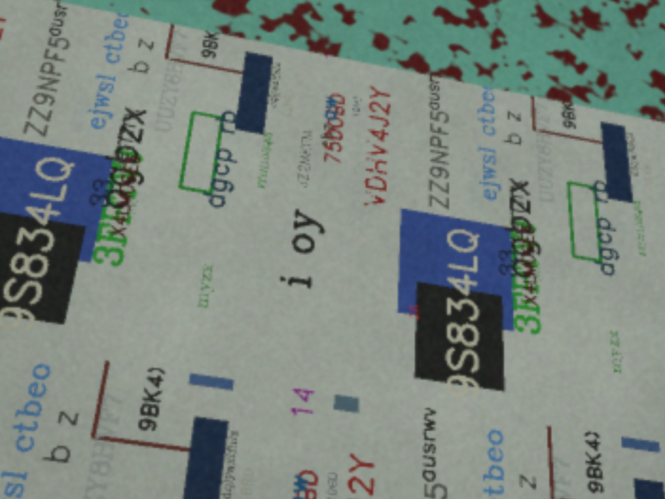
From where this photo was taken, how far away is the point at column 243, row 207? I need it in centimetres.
The photo places the point at column 243, row 207 at a depth of 26.4 centimeters.
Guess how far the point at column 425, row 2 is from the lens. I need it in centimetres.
The point at column 425, row 2 lies at roughly 31.7 centimeters from the camera.
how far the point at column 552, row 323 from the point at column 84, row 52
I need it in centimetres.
The Euclidean distance from the point at column 552, row 323 to the point at column 84, row 52 measures 15.5 centimeters.
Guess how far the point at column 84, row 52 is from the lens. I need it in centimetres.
Measured from the camera, the point at column 84, row 52 is 27.6 centimeters away.
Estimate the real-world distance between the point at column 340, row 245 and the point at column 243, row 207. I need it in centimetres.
The segment joining the point at column 340, row 245 and the point at column 243, row 207 has a length of 2.9 centimeters.
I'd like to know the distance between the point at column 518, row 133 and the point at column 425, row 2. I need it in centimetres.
A string stretched from the point at column 518, row 133 to the point at column 425, row 2 would measure 5.6 centimeters.
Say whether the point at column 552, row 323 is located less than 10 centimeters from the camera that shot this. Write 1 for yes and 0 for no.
0
